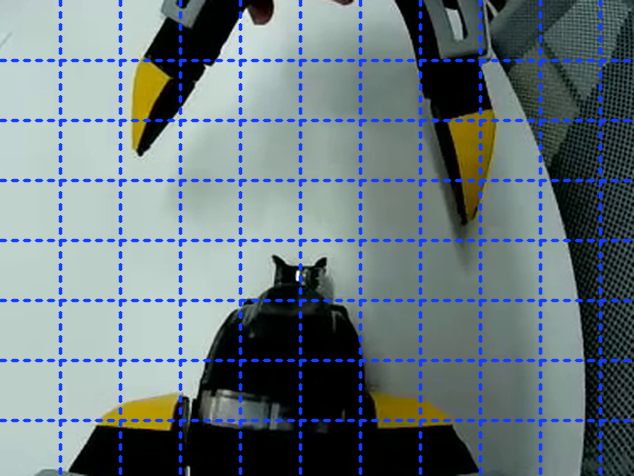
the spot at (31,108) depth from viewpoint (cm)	23
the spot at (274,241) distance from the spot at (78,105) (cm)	20
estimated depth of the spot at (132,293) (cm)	17
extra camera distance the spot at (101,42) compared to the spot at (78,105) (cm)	4
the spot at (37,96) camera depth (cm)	23
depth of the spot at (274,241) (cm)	18
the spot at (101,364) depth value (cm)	15
